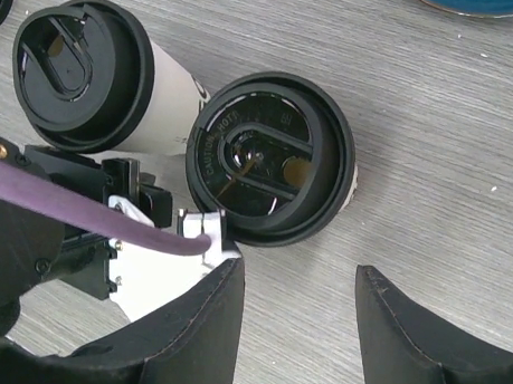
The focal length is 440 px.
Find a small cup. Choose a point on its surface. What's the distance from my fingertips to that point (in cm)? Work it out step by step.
Where the fingertips would meet: at (297, 274), depth ≈ 14.9 cm
Small cup: at (98, 88), depth ≈ 20.9 cm
Forward = object depth - fingertip depth = 20.9 - 14.9 = 6.0 cm
Right of the fingertips ≈ -9.7 cm
Down from the fingertips ≈ -8.2 cm
Distance = √(forward² + right² + down²) = √(6.0² + (-9.7)² + (-8.2)²) = 14.0 cm
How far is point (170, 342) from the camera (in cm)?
7.9
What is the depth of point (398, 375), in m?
0.081
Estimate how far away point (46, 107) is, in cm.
21.6
